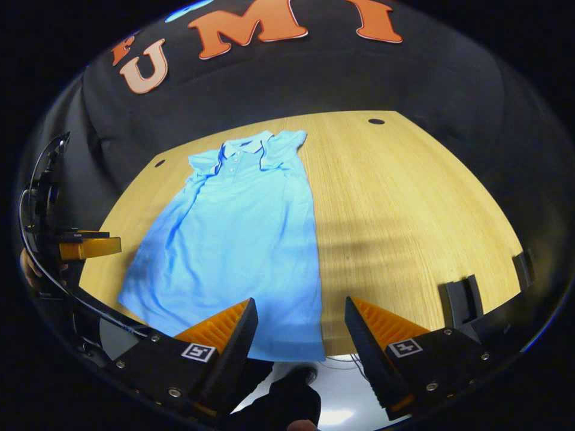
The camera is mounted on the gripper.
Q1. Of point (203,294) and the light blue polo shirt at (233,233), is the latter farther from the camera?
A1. yes

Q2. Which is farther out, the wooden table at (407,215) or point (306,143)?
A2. point (306,143)

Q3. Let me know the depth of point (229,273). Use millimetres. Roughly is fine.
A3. 241 millimetres

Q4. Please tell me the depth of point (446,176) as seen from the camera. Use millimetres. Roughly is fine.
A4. 273 millimetres

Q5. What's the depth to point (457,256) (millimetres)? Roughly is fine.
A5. 177 millimetres

